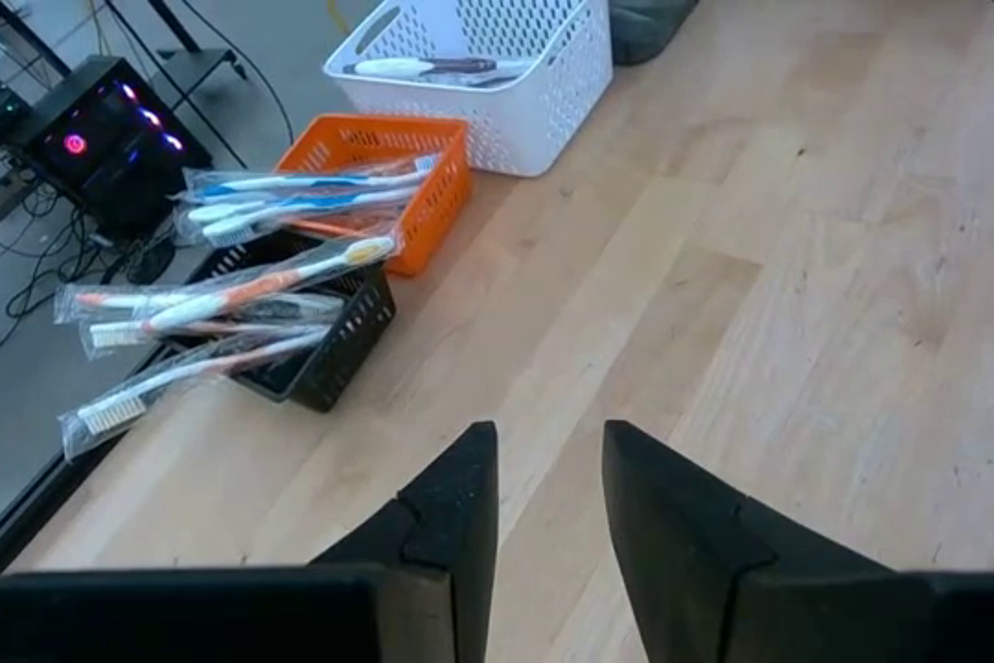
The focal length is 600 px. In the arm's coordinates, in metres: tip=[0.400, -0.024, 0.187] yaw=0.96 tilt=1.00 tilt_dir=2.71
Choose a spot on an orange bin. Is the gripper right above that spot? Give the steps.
Orange bin: at (404, 148)
Going straight down, the gripper lands at: (633, 629)
Error right in the picture ~ -0.128 m
Error up in the picture ~ 0.345 m
Picture right, in the arm's axes = (cos(yaw), sin(yaw)) = (cos(0.96), sin(0.96)) = (0.574, 0.819)
Picture up, in the arm's axes = (-sin(yaw), cos(yaw)) = (-0.819, 0.574)
Move = error right * picture right + error up * picture up = -0.128 * (0.574, 0.819) + 0.345 * (-0.819, 0.574) = (-0.356, 0.093) m
Goal = tip + move = (0.400, -0.024) + (-0.356, 0.093) = (0.044, 0.069) m
Length of the move = sqrt((-0.356)**2 + 0.093**2) = 0.368 m
Lined up (within 0.02 m)? 0.368 >= 0.02, so no
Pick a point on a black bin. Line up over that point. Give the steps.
Black bin: at (324, 350)
Going straight down, the gripper lands at: (633, 629)
Error right in the picture ~ -0.159 m
Error up in the picture ~ 0.154 m
Picture right, in the arm's axes = (cos(yaw), sin(yaw)) = (cos(0.96), sin(0.96)) = (0.574, 0.819)
Picture up, in the arm's axes = (-sin(yaw), cos(yaw)) = (-0.819, 0.574)
Move = error right * picture right + error up * picture up = -0.159 * (0.574, 0.819) + 0.154 * (-0.819, 0.574) = (-0.217, -0.042) m
Goal = tip + move = (0.400, -0.024) + (-0.217, -0.042) = (0.183, -0.066) m
Length of the move = sqrt((-0.217)**2 + (-0.042)**2) = 0.221 m
Lined up already (within 0.02 m)? 0.221 >= 0.02, so no
